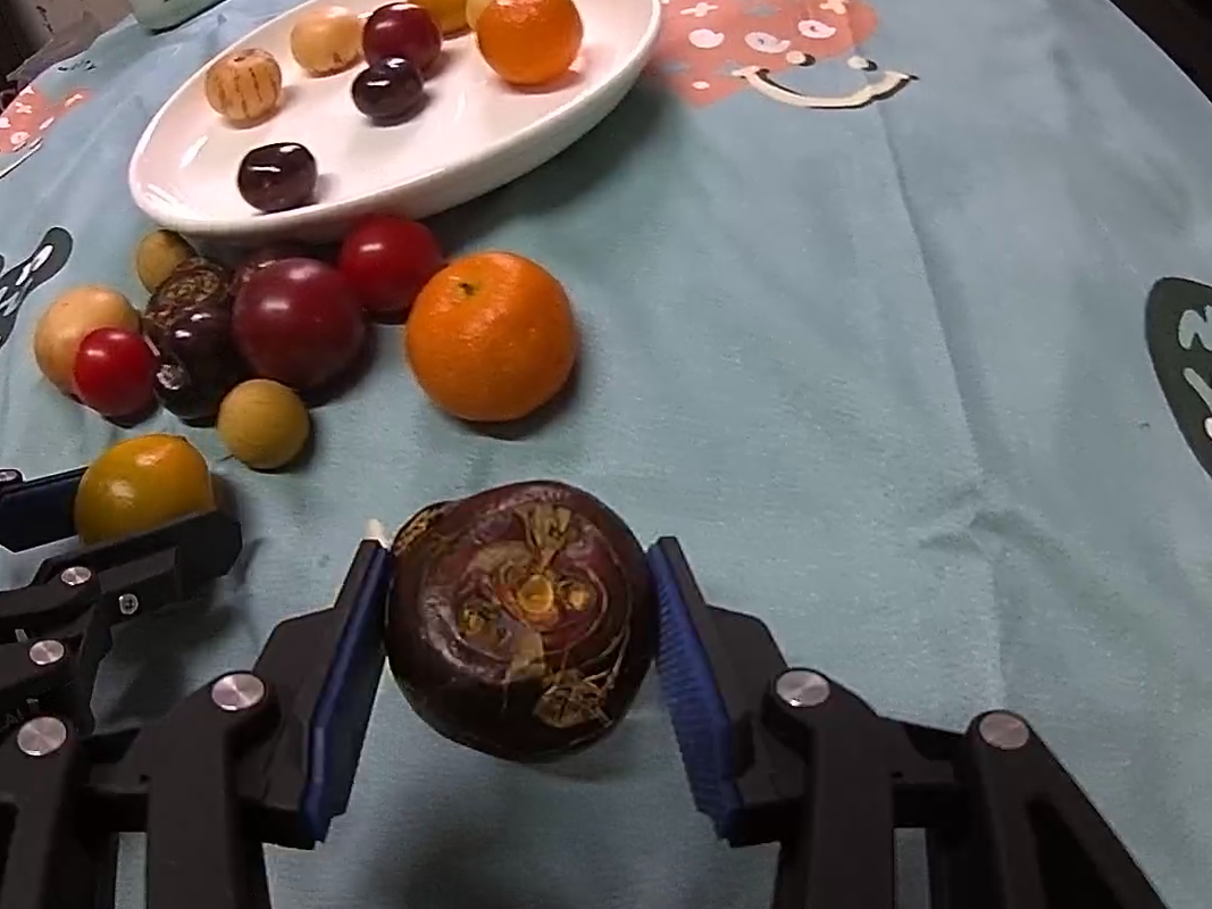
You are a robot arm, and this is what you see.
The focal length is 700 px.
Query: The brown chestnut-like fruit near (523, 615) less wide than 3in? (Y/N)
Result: Y
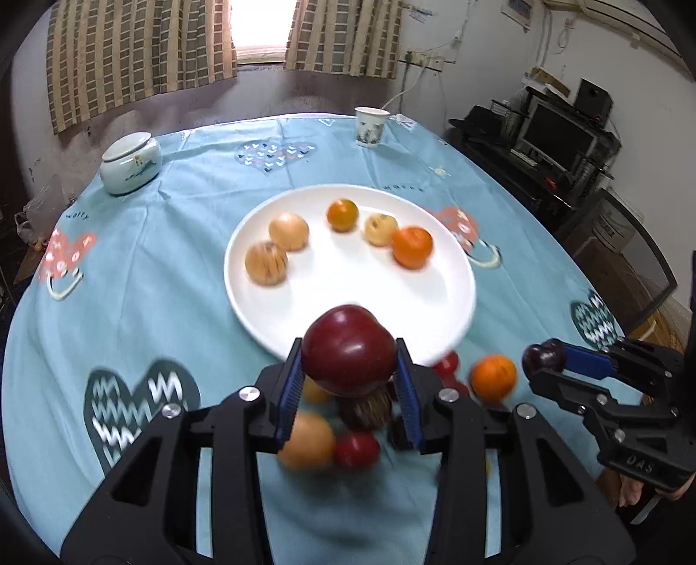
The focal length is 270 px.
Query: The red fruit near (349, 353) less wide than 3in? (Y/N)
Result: Y
